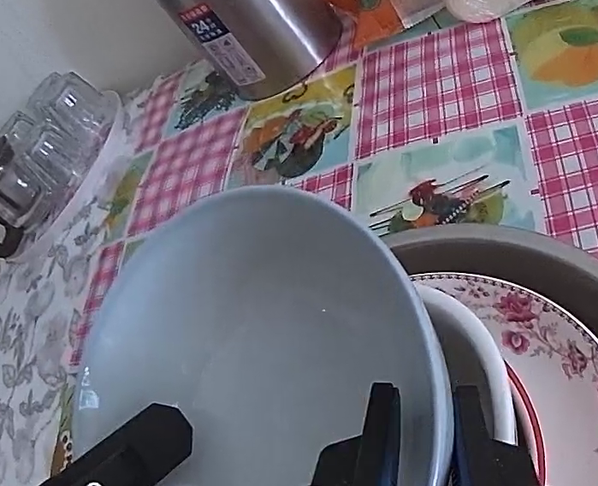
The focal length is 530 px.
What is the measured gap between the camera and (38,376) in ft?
1.579

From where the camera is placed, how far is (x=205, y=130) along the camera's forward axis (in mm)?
517

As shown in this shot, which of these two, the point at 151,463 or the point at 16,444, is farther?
the point at 16,444

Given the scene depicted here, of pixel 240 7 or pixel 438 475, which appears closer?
pixel 438 475

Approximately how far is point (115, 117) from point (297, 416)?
0.593 metres

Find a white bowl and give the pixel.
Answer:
(476,376)

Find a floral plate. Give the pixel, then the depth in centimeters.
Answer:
(584,394), 17.5 centimeters

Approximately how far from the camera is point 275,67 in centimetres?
46.1

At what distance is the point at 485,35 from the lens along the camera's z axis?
1.205 feet

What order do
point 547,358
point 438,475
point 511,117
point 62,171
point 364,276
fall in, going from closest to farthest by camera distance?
point 438,475
point 364,276
point 547,358
point 511,117
point 62,171

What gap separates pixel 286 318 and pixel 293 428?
0.031 metres

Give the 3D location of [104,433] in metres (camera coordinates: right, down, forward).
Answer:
(-0.062, 0.057, 0.148)

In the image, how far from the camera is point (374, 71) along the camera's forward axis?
0.417 meters

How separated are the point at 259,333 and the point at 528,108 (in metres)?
0.252

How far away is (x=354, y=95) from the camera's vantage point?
1.361 feet

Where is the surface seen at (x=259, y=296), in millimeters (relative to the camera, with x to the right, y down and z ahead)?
(-12, 15, 152)

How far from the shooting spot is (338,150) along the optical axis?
0.390 meters

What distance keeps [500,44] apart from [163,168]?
33.8 centimetres

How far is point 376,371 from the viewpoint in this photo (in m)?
0.124
